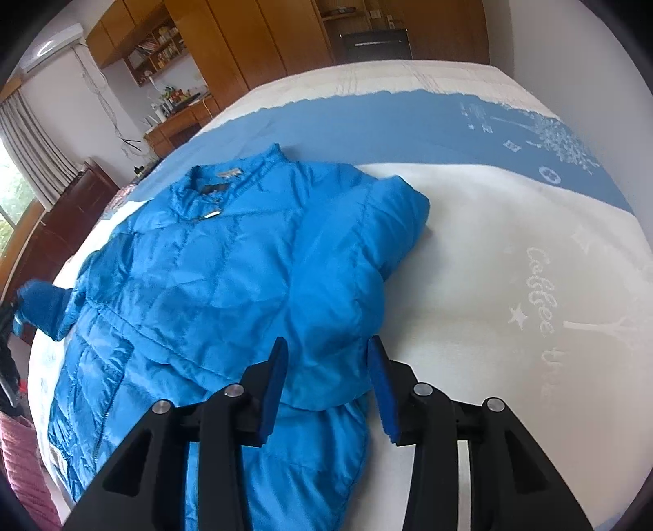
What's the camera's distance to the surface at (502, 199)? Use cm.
I'd estimate 19.4 cm.
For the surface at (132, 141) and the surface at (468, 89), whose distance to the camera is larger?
The surface at (132, 141), I'd say.
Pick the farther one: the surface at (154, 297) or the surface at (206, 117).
The surface at (206, 117) is further.
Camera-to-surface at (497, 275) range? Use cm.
About 16.0 cm from the camera.
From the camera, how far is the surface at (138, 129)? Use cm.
Looks like 185.3 cm.
